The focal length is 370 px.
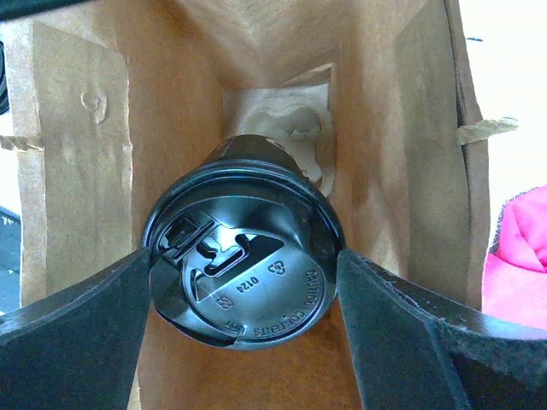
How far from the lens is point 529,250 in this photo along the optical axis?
1.153 ft

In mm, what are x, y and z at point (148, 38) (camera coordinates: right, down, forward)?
(-64, -85, 184)

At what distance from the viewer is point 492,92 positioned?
37.8 centimetres

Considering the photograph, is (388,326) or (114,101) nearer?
(388,326)

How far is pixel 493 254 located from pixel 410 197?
0.292 metres

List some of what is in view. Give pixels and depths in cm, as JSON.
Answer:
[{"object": "bag", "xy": [77, 171], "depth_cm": 13.6}]

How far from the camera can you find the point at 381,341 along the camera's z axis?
3.94 inches

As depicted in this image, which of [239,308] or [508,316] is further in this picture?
[508,316]

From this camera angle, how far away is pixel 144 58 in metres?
0.181

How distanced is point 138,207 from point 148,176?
0.064 ft

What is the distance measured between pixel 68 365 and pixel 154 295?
6.5cm

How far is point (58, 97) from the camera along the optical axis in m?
0.127

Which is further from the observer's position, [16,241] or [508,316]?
[16,241]

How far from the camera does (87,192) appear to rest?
0.465 feet

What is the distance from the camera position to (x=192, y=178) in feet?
0.439

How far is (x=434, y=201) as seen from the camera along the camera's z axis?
12.4cm

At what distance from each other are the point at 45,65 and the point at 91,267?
0.255 feet

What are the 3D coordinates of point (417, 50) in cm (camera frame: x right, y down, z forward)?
(4.7, -5.1, 12.5)
